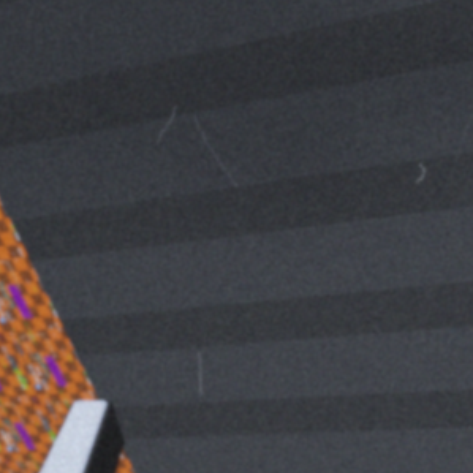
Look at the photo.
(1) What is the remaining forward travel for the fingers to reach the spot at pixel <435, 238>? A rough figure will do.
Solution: 11 cm
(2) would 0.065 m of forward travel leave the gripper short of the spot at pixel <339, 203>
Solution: yes
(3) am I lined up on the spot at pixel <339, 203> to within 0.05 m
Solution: yes
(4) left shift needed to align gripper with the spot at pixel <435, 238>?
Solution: no
